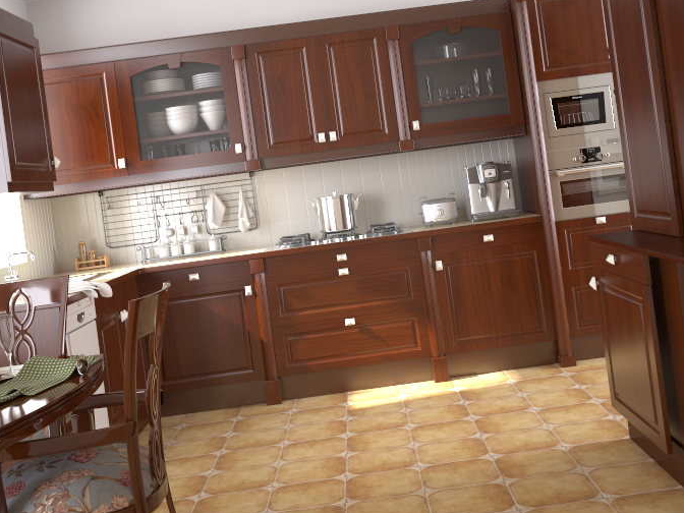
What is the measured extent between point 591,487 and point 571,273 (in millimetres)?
1936

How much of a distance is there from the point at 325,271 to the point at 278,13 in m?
1.63

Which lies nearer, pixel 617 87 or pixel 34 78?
pixel 617 87

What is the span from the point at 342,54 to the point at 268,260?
1.19 m

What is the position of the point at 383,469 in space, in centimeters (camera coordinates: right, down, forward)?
(16, 82, 357)

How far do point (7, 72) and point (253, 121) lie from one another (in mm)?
1532

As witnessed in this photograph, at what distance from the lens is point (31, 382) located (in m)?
2.12

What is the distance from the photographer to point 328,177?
5388 millimetres

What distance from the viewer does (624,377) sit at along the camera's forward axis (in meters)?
3.26

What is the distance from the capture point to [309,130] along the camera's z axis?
16.1 feet

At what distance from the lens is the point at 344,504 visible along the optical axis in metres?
3.25

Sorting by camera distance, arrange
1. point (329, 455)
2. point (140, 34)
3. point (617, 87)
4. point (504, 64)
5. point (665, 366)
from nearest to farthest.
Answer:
point (665, 366) → point (617, 87) → point (329, 455) → point (504, 64) → point (140, 34)

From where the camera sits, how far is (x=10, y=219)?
491cm

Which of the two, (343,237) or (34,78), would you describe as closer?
(34,78)

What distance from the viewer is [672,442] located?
300 centimetres

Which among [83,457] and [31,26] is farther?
[31,26]

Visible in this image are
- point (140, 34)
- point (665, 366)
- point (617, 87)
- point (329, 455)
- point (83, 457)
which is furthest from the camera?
point (140, 34)

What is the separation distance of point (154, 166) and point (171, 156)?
0.11 metres

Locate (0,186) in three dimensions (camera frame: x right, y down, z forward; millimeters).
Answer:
(-1351, -279, 3602)

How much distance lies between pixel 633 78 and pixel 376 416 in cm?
204

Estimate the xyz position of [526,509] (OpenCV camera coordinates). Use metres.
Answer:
(0.60, 0.81, 2.97)

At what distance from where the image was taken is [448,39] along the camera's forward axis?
4.86 meters

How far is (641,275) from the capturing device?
2879 mm
